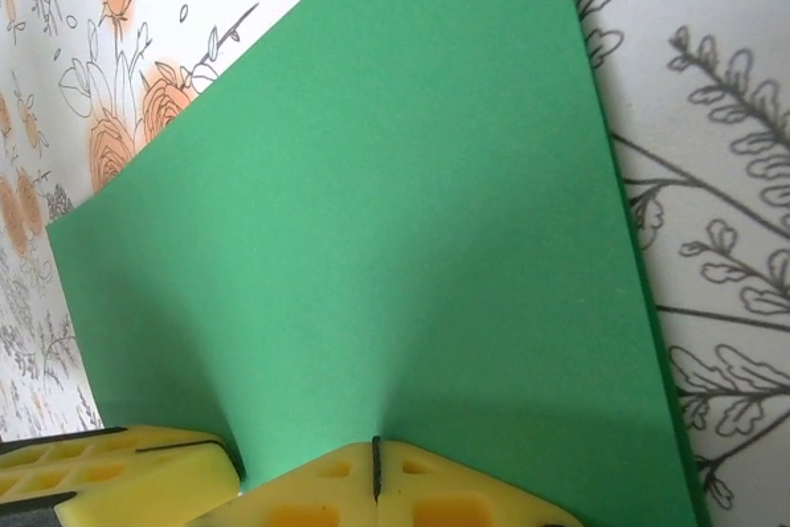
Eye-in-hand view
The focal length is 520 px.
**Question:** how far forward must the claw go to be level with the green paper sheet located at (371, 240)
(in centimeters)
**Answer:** 0.7 cm

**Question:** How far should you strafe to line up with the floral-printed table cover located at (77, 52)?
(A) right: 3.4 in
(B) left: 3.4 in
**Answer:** B

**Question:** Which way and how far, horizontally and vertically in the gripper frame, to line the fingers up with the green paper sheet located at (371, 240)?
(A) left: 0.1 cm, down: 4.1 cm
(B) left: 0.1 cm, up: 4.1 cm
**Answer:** B

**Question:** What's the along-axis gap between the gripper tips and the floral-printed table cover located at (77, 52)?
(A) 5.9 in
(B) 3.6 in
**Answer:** B

